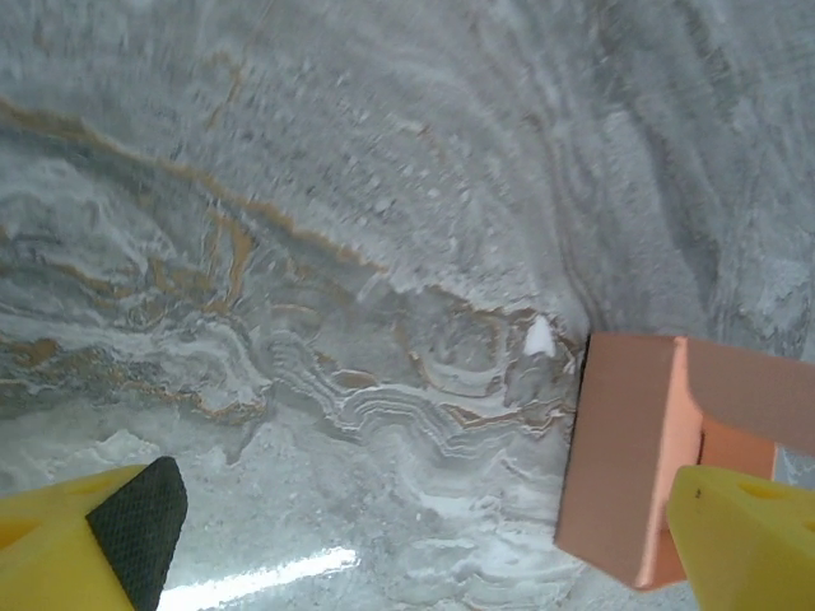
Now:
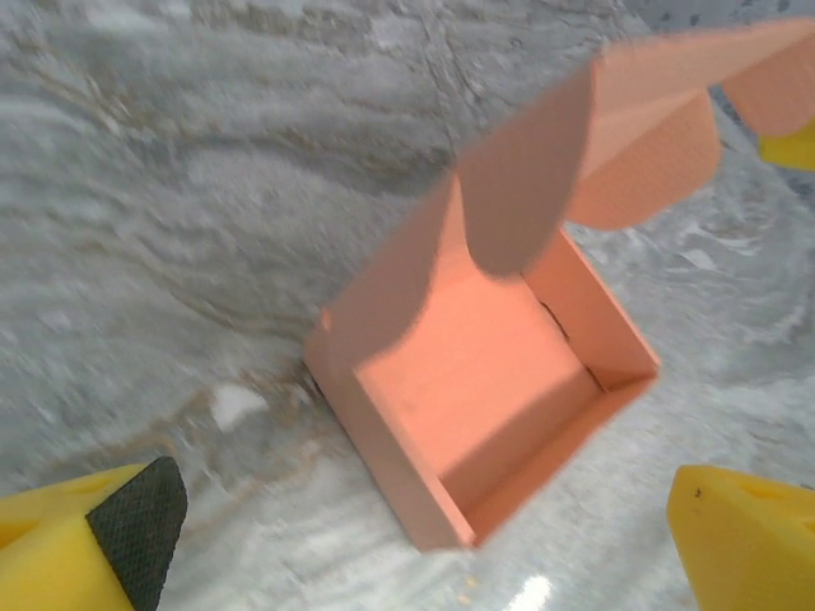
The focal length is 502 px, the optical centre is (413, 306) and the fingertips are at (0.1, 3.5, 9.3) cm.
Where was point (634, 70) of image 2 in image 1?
out of view
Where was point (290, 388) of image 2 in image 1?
[570, 355]
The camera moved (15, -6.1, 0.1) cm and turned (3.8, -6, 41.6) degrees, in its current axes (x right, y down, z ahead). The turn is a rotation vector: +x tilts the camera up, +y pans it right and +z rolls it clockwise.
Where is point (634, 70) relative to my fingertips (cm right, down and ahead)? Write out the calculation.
Same point in image 1: out of view, so can't triangulate
Depth by eye: about 9.4 cm
Right of the camera = (x - centre x) * depth / focal length = (634 - 413) * 9.4 / 502 = 4.1 cm
Down from the camera = (y - centre y) * depth / focal length = (70 - 306) * 9.4 / 502 = -4.4 cm
From the fingertips = (right, down, depth) - fingertips = (4.1, -4.4, 9.4) - (0.1, 3.5, 9.3) = (4.0, -7.9, 0.1) cm
Would closing now pinch that exact spot? no
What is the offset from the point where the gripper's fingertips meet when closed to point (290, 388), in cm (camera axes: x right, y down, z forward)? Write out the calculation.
Same point in image 1: (570, 355)
Lens distortion: small
Corrected for the turn = (570, 355) rotated by (-3.8, 6, -41.6) degrees = (630, 248)
Parallax in x = 630 - 290 = 340 px
Pixels from centre = 630 - 413 = 217 px
Depth = (focal length * move right - pixels from centre * move ahead) / parallax = (502 * 15 - 217 * 0.1) / 340 = (7530 - 21.7) / 340 = 7508.3 / 340 = 22.1 cm
Right of the camera = (x - centre x) * depth / focal length = (290 - 413) * 22.1 / 502 = -5.4 cm
Down from the camera = (y - centre y) * depth / focal length = (388 - 306) * 22.1 / 502 = 3.6 cm
From the fingertips = (right, down, depth) - fingertips = (-5.4, 3.6, 22.1) - (0.1, 3.5, 9.3) = (-5.5, 0.1, 12.8) cm
Would closing now pinch that exact spot? no
